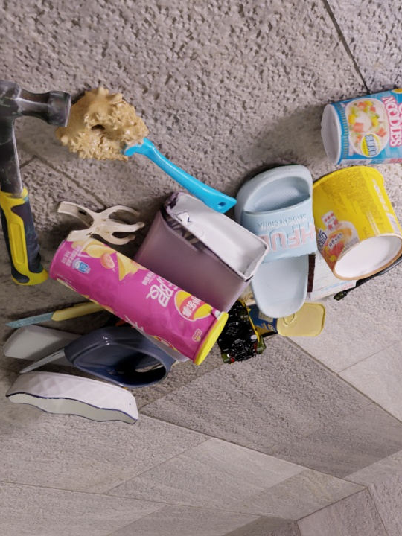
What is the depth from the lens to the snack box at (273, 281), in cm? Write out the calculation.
Edge pixels: (240, 297), (308, 297)
Real size across the view: about 10.1 cm
Apparent size = 308 - 240 = 68 px
Focal length: about 680 px
Distance from the camera = focal length * real size / apparent size = 680 * 10.1 / 68 = 101.0 cm
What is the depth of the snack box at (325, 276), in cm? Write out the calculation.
Edge pixels: (308, 281), (356, 281)
Real size across the view: about 7.8 cm
Apparent size = 356 - 308 = 48 px
Distance from the camera = focal length * real size / apparent size = 680 * 7.8 / 48 = 110.5 cm
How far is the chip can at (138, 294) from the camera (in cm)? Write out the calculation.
Edge pixels: (57, 249), (215, 340)
Real size across the view: about 22.0 cm
Apparent size = sqrt((215 - 57)^2 + (340 - 249)^2) = 182 px
Distance from the camera = focal length * real size / apparent size = 680 * 22.0 / 182 = 82.2 cm
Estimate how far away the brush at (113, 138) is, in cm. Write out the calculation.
Edge pixels: (87, 90), (220, 213)
Real size across the view: about 19.9 cm
Apparent size = sqrt((220 - 87)^2 + (213 - 90)^2) = 181 px
Distance from the camera = focal length * real size / apparent size = 680 * 19.9 / 181 = 74.8 cm
